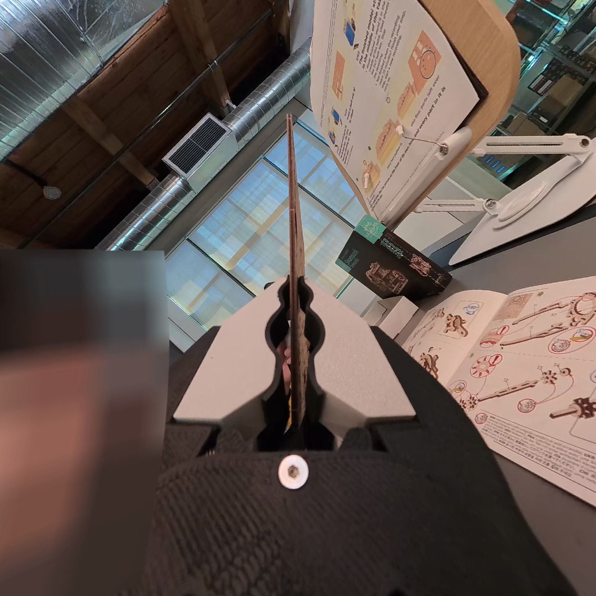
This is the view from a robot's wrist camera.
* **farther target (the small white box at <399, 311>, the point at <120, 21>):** the point at <120, 21>
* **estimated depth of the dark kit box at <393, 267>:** 1.4 feet
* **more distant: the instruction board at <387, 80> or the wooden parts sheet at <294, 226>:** the instruction board
